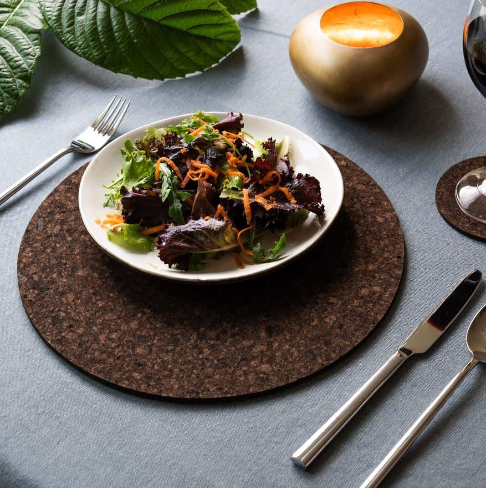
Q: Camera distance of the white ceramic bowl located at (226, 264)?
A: Estimated at 738 mm.
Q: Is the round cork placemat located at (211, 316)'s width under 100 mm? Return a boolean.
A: False
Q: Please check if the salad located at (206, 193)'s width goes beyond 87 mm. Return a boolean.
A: True
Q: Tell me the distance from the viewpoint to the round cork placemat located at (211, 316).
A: Around 717 mm.
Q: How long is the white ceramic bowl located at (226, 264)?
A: I'd say 232 mm.
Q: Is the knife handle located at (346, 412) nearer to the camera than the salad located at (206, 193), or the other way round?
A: The knife handle is nearer the lens.
